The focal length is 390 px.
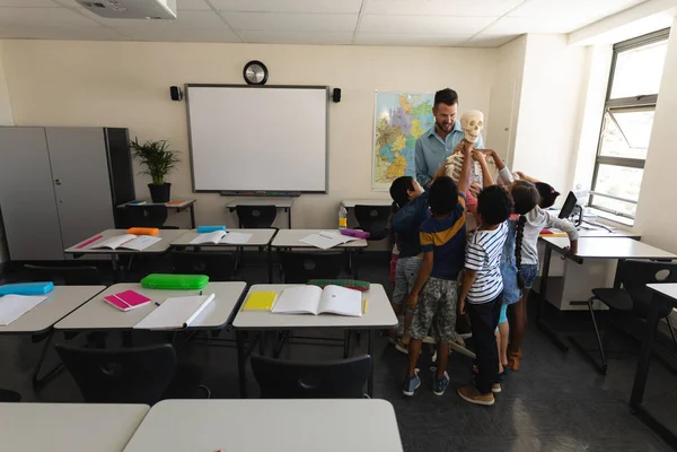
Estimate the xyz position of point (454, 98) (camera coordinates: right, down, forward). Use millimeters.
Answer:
(706, -775, 2371)

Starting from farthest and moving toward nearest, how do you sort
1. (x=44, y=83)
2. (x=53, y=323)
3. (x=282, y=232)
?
(x=44, y=83)
(x=282, y=232)
(x=53, y=323)

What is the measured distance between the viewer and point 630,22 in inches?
126

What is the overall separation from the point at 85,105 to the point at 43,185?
3.56 feet

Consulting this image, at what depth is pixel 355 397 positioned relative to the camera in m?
1.48

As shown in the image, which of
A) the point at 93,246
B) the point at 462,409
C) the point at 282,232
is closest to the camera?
the point at 462,409

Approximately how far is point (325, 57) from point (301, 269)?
122 inches

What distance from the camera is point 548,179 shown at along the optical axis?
4.29 metres

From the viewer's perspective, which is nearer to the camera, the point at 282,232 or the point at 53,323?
the point at 53,323

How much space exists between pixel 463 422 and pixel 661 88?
3054mm

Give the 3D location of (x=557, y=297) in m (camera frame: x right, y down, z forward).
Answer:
(1.90, 0.62, 3.37)

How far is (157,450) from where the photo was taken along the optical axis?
1036 mm

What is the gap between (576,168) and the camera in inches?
167

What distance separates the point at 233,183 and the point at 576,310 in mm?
4013

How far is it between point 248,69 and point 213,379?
12.0ft

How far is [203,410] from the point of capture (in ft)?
3.89

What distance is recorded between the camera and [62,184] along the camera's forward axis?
14.7 ft

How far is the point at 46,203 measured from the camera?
452 centimetres

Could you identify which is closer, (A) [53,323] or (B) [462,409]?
(A) [53,323]

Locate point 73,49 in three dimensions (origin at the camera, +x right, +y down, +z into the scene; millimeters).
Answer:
(-3129, -2088, 4594)

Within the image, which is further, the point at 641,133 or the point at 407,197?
the point at 641,133

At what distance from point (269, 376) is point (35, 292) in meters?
1.55

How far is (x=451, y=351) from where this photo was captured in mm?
2881
